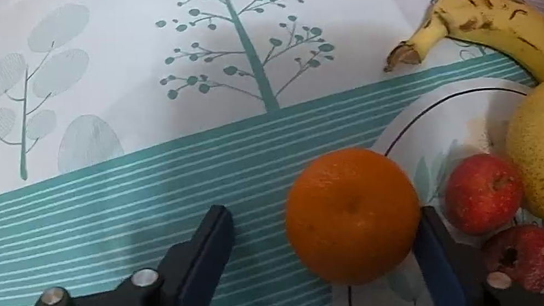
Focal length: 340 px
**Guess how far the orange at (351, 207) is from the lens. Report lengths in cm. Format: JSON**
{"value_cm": 9.8}

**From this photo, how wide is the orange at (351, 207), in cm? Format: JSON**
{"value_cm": 4.4}

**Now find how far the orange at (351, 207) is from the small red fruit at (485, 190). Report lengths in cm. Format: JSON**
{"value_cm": 5.7}

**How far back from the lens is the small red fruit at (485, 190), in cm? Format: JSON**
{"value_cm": 11.6}

